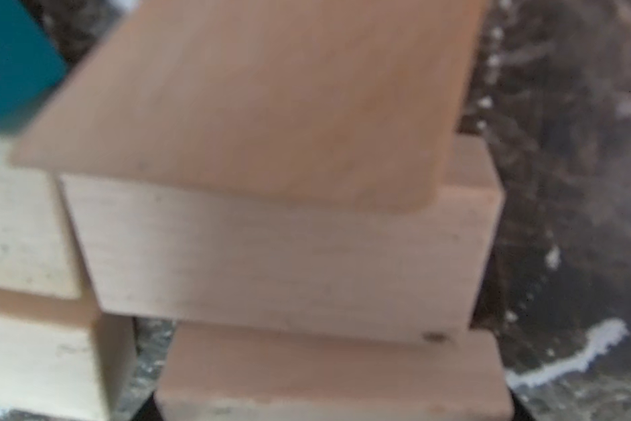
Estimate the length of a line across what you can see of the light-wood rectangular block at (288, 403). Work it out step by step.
True size ≈ 6.1 cm
Edges: (154, 399), (513, 410)
Size in pixels = √((513 − 154)² + (410 − 399)²) = 359 px
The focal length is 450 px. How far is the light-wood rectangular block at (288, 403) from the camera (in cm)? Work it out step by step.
Depth = focal length × true size ÷ size in pixels = 450 × 6.1 ÷ 359 = 7.6 cm
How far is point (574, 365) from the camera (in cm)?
9.4
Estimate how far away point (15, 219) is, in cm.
6.6
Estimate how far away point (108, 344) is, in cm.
8.6
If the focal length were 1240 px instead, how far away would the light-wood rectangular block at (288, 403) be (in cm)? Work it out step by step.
Depth = focal length × true size ÷ size in pixels = 1240 × 6.1 ÷ 359 = 21.1 cm
